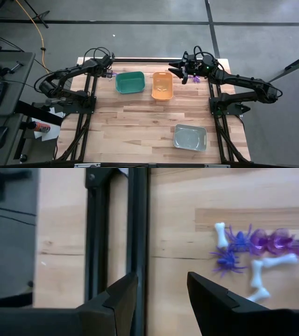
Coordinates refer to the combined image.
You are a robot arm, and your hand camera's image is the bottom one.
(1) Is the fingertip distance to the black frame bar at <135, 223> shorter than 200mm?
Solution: yes
